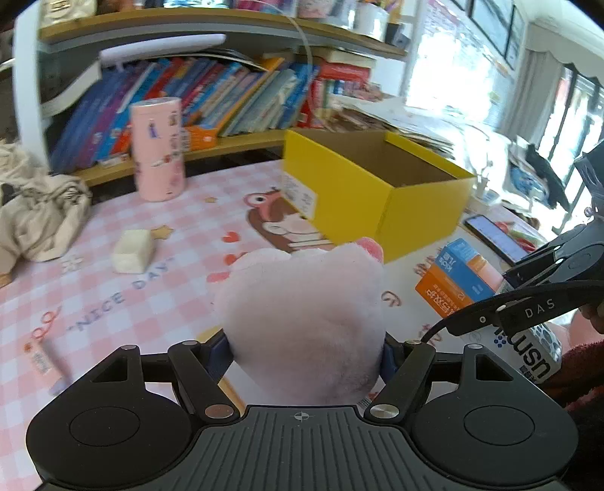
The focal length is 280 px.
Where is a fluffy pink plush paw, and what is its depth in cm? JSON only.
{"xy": [306, 321], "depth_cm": 10.7}
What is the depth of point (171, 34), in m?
0.405
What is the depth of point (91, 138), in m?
0.388
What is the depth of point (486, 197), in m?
0.587
